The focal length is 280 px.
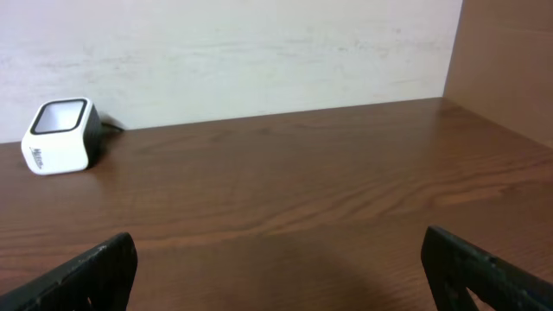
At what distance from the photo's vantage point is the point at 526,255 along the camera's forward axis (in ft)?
0.935

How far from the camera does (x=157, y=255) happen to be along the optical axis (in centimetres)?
30.1

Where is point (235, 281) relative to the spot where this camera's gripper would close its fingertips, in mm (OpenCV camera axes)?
(-37, 88, 176)

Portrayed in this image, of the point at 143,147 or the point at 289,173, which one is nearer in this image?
the point at 289,173

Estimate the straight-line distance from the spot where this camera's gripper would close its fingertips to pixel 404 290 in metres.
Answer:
0.221

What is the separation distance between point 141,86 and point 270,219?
15.39 inches

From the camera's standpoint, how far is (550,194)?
36.5 centimetres

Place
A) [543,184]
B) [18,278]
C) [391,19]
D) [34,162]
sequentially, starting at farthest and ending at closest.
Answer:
[391,19]
[34,162]
[543,184]
[18,278]

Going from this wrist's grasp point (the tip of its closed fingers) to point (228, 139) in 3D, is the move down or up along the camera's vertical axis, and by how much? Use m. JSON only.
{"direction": "up", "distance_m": 0.063}

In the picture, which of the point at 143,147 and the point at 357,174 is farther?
the point at 143,147

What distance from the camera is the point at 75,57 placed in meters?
0.503

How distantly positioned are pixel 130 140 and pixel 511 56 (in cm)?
72.8

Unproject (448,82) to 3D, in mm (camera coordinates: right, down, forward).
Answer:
(411, -169, 654)

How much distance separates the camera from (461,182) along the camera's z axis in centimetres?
39.3

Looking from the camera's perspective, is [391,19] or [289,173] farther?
[391,19]

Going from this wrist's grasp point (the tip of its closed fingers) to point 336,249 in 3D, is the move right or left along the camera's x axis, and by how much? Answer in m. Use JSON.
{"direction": "right", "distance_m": 0.068}

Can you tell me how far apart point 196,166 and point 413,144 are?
373 millimetres

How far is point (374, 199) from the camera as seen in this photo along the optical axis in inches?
14.55

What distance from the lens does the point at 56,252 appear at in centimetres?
31.0

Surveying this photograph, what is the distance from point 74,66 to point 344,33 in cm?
51.9

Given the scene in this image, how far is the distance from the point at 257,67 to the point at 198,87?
126mm

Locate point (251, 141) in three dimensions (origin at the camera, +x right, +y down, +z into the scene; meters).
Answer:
(-0.041, -0.024, 0.522)

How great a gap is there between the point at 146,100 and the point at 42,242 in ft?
1.045

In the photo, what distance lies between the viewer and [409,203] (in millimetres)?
359

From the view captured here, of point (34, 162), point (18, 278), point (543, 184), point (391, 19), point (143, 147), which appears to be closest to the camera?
point (18, 278)

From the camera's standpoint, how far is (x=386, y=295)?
25.3cm

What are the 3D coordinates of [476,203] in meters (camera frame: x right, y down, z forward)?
(0.259, 0.063, 0.355)
